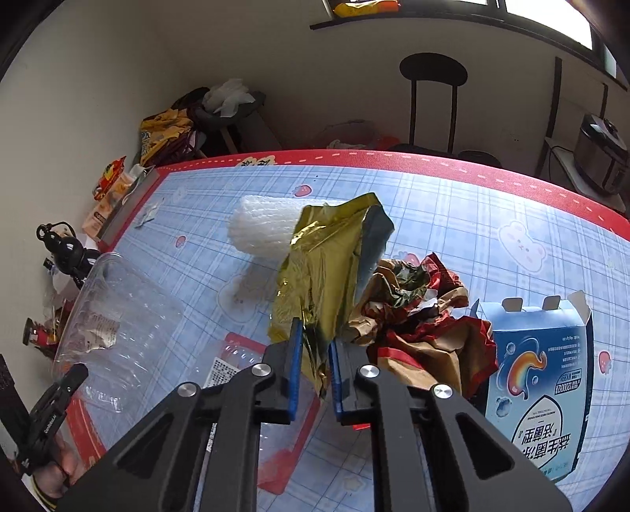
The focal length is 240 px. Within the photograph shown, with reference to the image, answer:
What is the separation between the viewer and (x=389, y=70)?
0.72 m

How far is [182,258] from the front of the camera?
34.3cm

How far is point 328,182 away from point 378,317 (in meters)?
0.22

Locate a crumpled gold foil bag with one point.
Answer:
(323, 276)

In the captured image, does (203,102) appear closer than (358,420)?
No

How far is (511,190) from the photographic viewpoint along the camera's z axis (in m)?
0.22

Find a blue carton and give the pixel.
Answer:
(540, 378)

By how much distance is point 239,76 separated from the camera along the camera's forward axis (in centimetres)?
88.5

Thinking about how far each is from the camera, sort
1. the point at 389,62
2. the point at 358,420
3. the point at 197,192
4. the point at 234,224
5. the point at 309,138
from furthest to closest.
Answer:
the point at 309,138 → the point at 389,62 → the point at 197,192 → the point at 234,224 → the point at 358,420

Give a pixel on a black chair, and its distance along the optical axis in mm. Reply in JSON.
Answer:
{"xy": [433, 91], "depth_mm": 725}

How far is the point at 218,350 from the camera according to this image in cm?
23.9

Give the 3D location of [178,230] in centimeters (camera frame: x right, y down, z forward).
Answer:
(-24.6, -5.7, 39.0)

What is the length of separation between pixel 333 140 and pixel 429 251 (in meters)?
1.01

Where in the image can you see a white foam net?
(264, 229)

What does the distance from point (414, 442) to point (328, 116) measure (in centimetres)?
121.6

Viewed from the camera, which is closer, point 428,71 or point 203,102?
point 428,71

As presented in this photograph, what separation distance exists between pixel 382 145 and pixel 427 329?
0.99m

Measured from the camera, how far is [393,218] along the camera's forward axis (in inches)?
10.13

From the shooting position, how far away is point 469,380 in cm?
11.5

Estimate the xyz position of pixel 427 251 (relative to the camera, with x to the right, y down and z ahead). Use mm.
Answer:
(113, -11, 224)

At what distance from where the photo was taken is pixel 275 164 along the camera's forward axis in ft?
1.30
